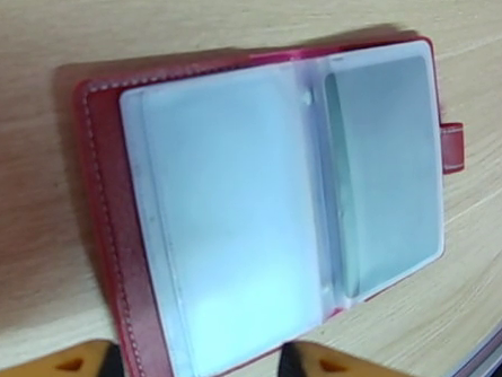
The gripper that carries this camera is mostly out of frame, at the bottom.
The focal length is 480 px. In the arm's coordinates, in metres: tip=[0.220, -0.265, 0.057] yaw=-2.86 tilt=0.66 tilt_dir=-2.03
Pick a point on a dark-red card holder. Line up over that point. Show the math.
Dark-red card holder: at (104, 227)
Spot straight below the gripper: (127, 296)
Offset right in the image ≈ -0.006 m
Offset up in the image ≈ 0.022 m
Image right, in the arm's axes = (cos(yaw), sin(yaw)) = (cos(-2.86), sin(-2.86)) = (-0.961, -0.278)
Image up, in the arm's axes = (-sin(yaw), cos(yaw)) = (0.278, -0.961)
Move = offset right · image right + offset up · image up = -0.006 · (-0.961, -0.278) + 0.022 · (0.278, -0.961) = (0.012, -0.019) m
Goal = tip + move = (0.220, -0.265) + (0.012, -0.019) = (0.232, -0.284) m
Distance to move = √(0.012² + (-0.019)²) = 0.022 m
Already lined up (within 0.02 m)? 0.022 ≥ 0.02, so no
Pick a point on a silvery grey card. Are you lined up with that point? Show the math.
Silvery grey card: at (384, 172)
Spot straight below the gripper: (127, 296)
Offset right in the image ≈ 0.097 m
Offset up in the image ≈ 0.032 m
Image right, in the arm's axes = (cos(yaw), sin(yaw)) = (cos(-2.86), sin(-2.86)) = (-0.961, -0.278)
Image up, in the arm's axes = (-sin(yaw), cos(yaw)) = (0.278, -0.961)
Move = offset right · image right + offset up · image up = 0.097 · (-0.961, -0.278) + 0.032 · (0.278, -0.961) = (-0.084, -0.058) m
Goal = tip + move = (0.220, -0.265) + (-0.084, -0.058) = (0.136, -0.323) m
Distance to move = √((-0.084)² + (-0.058)²) = 0.102 m
Lined up (within 0.02 m)? 0.102 ≥ 0.02, so no
